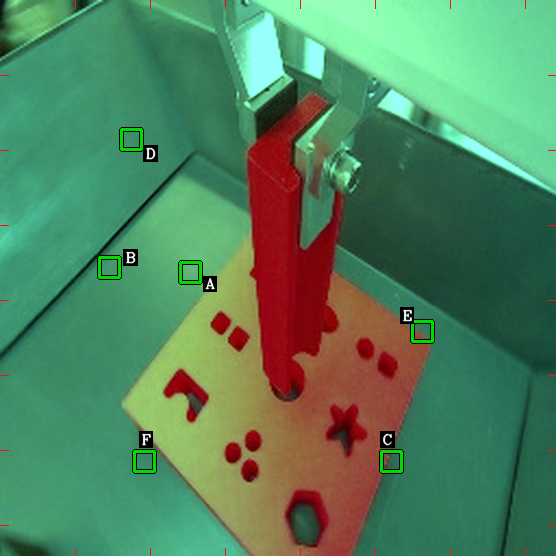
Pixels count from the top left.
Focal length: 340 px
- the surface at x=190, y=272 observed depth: 18 inches
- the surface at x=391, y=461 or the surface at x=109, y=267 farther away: the surface at x=109, y=267
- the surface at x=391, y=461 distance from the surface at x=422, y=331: 5 inches
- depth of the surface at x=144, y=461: 14 inches
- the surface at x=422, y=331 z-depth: 17 inches
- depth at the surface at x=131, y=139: 20 inches
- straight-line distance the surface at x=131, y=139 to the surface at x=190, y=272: 7 inches
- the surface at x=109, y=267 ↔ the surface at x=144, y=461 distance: 8 inches
